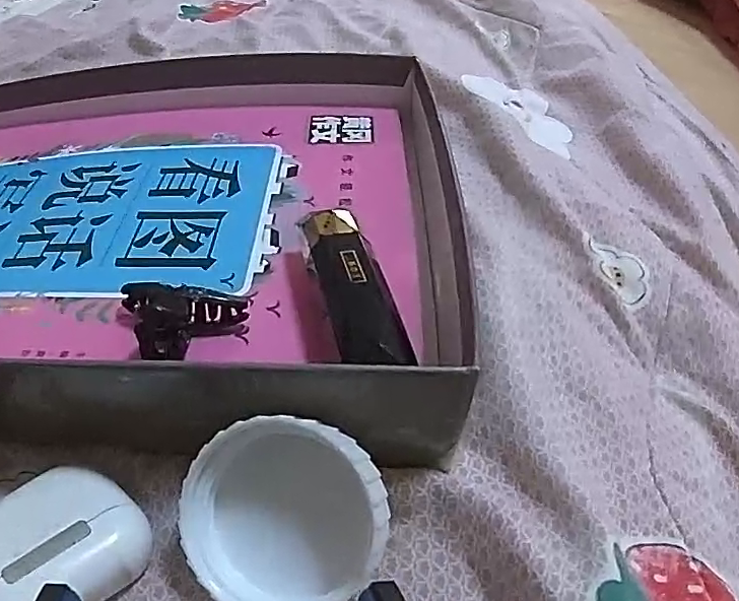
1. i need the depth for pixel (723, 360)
Around 22.1cm
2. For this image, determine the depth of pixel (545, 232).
Around 26.6cm
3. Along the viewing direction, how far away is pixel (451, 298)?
Around 19.4cm
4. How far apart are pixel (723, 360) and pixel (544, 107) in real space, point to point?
Around 22.1cm
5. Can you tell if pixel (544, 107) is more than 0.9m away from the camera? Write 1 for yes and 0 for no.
0
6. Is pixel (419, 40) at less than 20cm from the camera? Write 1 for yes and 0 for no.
0
